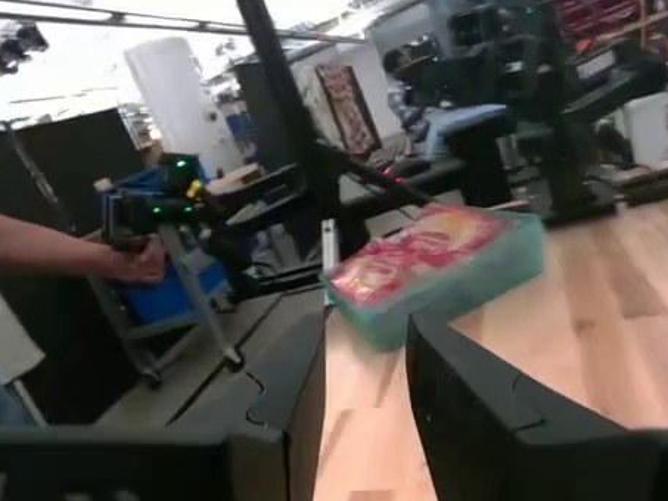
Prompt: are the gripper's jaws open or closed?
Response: open

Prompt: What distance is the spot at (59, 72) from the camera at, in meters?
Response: Roughly 4.146 m

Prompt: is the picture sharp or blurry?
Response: it's fairly blurry, with soft edges across the scene.

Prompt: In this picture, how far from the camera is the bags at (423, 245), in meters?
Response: Roughly 0.624 m

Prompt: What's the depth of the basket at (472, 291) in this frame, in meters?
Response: Roughly 0.568 m

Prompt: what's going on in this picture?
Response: a gripper is over a wooden tabletop facing a greenish bin of red packages, with someone's arm at the left and workshop equipment and another person in the background.

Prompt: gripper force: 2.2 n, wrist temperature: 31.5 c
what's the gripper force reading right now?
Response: the gripper force is 2.2 n.

